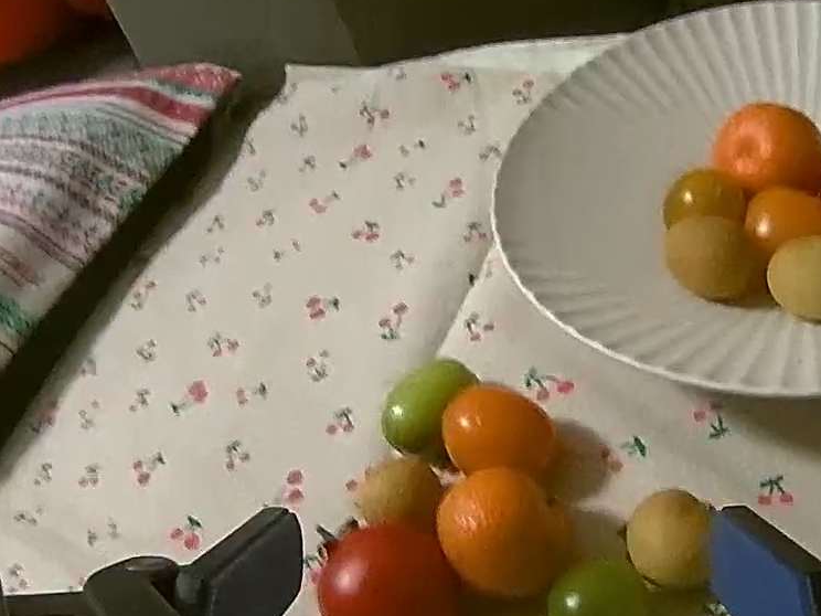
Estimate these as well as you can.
**Cutting the print down the middle and keeping only the right piece, would you still have most of the orange tomato seen at (765, 145)?
A. no
B. yes**
B

**A lid slides in horizontally and hides the mandarin seen at (501, 533) only after hiding the orange tomato seen at (765, 145). From which side of the image does it enter: left or right?
A. right
B. left**
A

